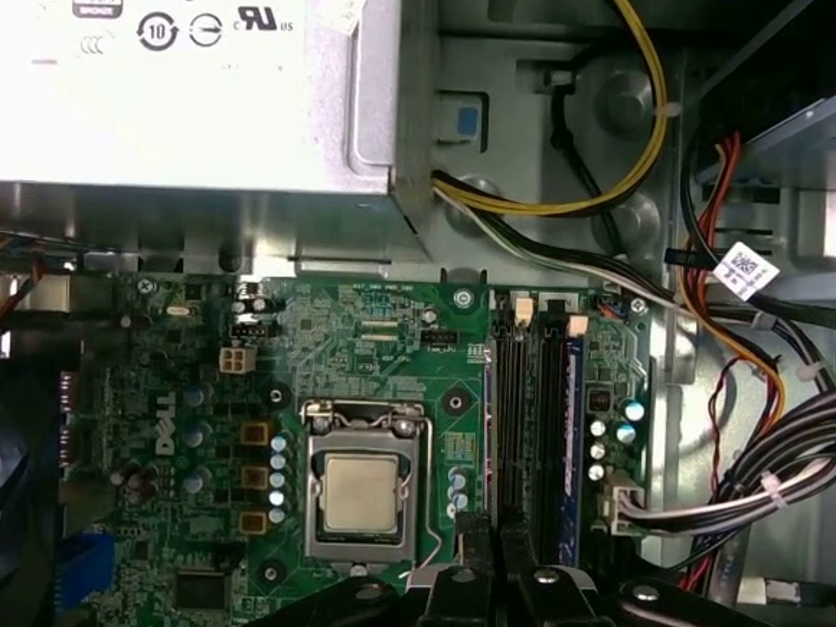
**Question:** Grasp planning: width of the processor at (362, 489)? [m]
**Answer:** 0.031

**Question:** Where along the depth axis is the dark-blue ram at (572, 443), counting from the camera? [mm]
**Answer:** 224

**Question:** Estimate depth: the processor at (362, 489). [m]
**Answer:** 0.231

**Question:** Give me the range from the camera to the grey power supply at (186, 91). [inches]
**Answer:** 3.8

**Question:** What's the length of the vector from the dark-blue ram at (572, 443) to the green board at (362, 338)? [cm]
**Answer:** 9.5

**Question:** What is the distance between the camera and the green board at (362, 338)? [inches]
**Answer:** 9.4

